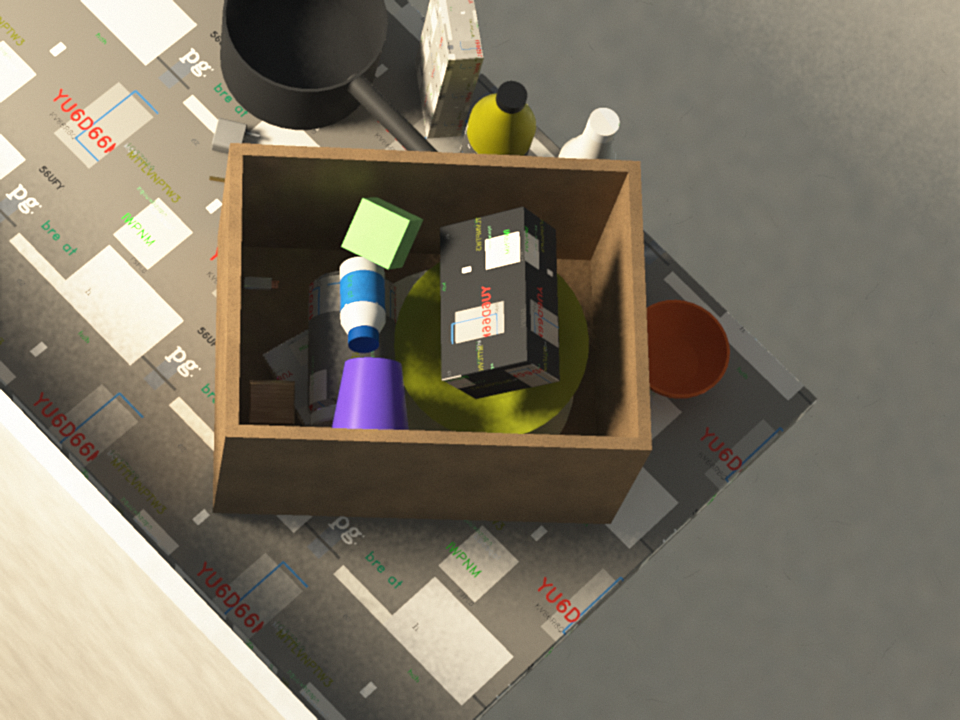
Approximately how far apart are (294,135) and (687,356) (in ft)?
1.54

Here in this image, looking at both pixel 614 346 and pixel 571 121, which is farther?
pixel 571 121

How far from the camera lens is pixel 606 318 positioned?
3.00 m

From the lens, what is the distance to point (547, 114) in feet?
13.55

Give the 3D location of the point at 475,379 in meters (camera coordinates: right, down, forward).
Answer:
(-0.004, 0.019, 2.841)

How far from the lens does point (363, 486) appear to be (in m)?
2.88

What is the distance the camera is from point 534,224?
9.407 feet

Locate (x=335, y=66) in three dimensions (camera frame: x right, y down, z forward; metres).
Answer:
(-0.153, -0.310, 3.144)

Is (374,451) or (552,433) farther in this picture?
(552,433)

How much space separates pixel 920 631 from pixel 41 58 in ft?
4.87

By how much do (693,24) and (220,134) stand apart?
50.95 inches

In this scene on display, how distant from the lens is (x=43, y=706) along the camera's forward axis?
3384mm

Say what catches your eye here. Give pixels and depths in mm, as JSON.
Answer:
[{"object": "bottle", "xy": [362, 303], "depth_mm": 2850}]

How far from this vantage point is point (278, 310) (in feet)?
9.95

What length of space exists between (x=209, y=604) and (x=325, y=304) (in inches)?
12.48

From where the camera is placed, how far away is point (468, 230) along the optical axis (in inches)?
113.37

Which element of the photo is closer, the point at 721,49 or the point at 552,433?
the point at 552,433

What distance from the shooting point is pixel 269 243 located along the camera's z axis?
304.8cm
